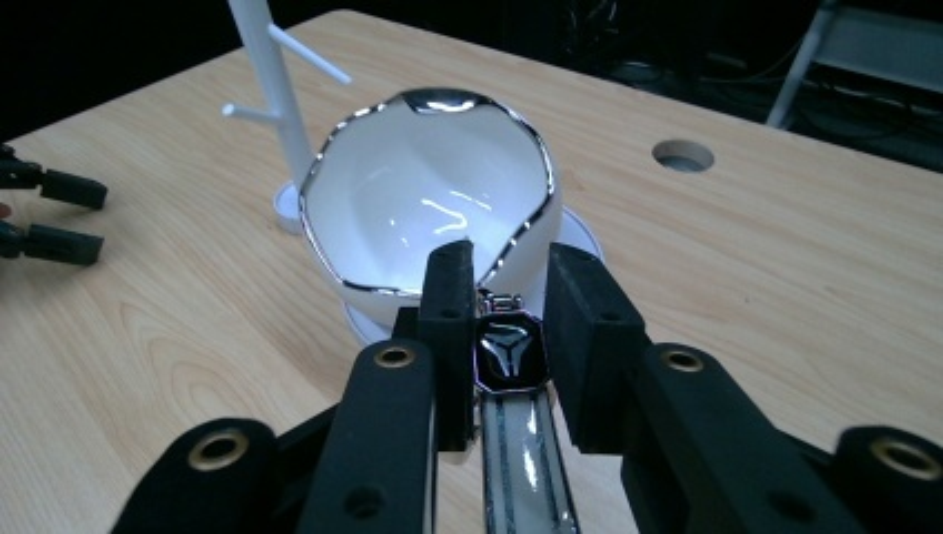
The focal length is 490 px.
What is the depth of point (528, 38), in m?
1.510
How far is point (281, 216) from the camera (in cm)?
35.6
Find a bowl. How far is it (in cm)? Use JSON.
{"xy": [430, 176], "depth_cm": 30.2}
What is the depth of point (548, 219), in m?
0.229
